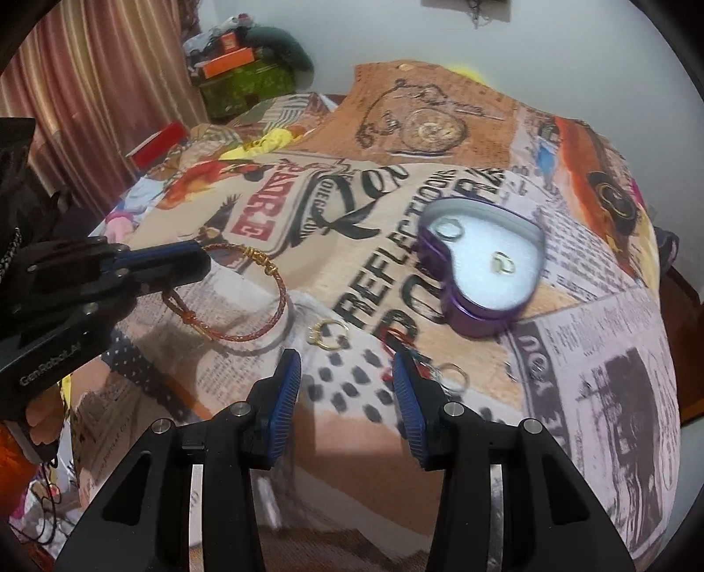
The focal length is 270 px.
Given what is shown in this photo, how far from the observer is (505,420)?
0.121 m

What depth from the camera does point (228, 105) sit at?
3.977 ft

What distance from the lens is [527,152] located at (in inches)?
13.76

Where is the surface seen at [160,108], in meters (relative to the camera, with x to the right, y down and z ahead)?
(-1.126, -1.126, 1.100)

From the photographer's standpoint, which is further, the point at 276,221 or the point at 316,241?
the point at 276,221

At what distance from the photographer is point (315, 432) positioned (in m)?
0.121

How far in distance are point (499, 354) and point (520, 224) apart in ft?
0.335

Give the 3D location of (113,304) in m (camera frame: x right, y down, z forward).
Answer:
(-0.090, 0.005, 0.078)

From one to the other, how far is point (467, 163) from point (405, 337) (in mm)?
352

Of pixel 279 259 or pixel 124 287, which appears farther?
pixel 279 259

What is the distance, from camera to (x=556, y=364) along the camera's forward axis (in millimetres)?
135

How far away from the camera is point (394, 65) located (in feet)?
1.515

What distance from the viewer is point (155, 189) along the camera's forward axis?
62.3 cm

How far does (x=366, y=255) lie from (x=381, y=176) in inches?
5.78

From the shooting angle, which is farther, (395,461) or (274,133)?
(274,133)

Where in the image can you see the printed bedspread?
[593,352]

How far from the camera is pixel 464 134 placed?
400 millimetres

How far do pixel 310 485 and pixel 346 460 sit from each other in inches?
0.83
